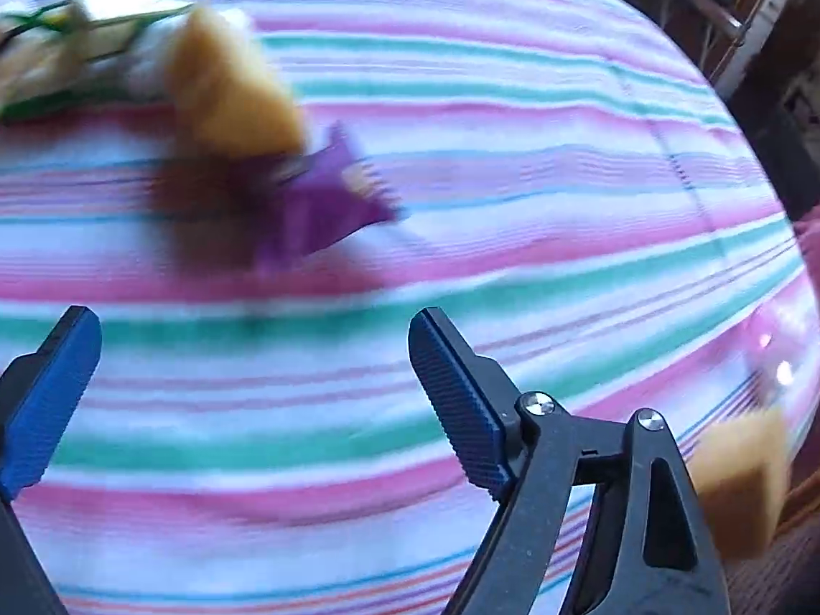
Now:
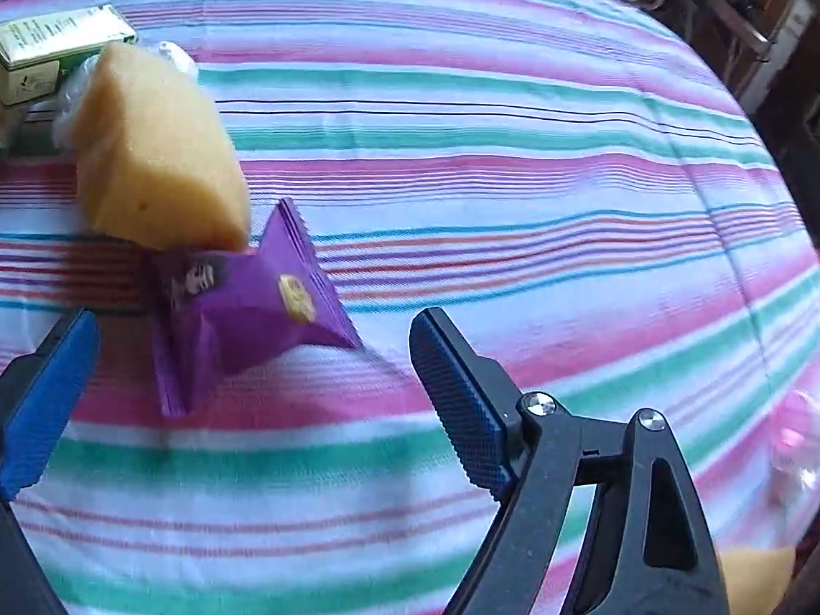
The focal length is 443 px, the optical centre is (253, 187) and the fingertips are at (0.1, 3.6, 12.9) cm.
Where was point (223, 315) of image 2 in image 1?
[312, 193]
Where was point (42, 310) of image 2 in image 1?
[141, 219]
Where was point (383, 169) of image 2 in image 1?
[398, 111]
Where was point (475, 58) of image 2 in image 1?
[466, 31]
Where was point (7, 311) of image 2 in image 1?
[106, 224]
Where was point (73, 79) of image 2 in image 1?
[142, 39]
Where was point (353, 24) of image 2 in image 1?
[362, 2]
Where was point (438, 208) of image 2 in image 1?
[444, 139]
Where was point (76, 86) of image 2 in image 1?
[149, 43]
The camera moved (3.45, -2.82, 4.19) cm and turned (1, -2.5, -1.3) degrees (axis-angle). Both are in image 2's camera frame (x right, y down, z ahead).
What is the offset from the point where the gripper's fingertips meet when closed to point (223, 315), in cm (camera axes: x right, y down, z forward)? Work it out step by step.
Match in image 1: (312, 193)
Lens distortion: small
Without the rotation = (312, 193) rotated by (-1, 2.5, 1.3) degrees = (332, 202)
Disparity in y = 202 - 315 = -113 px
Pixels from centre = 202 - 187 = 15 px
Depth = (focal length * move down - pixels from centre * move ahead) / disparity = (443 * (-2.82) - 15 * 4.19) / (-113) = (-1249.26 - 62.85) / (-113) = -1312.11 / (-113) = 11.6 cm
Right of the camera = (x - centre x) * depth / focal length = (223 - 253) * 11.6 / 443 = -0.8 cm
Down from the camera = (y - centre y) * depth / focal length = (315 - 187) * 11.6 / 443 = 3.4 cm
From the fingertips = (right, down, depth) - fingertips = (-0.8, 3.4, 11.6) - (0.1, 3.6, 12.9) = (-0.9, -0.2, -1.3) cm
If I closed now, would that point be between the fingertips? yes
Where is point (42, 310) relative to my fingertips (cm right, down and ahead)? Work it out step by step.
Match in image 1: (141, 219)
Lens distortion: too large to triangulate
Depth ≈ 14.2 cm
Right of the camera ≈ -7.6 cm
Down from the camera ≈ 4.4 cm
From the fingertips = (right, down, depth) - fingertips = (-7.6, 4.4, 14.2) - (0.1, 3.6, 12.9) = (-7.7, 0.8, 1.3) cm
If I closed now, would that point be between the fingertips? no
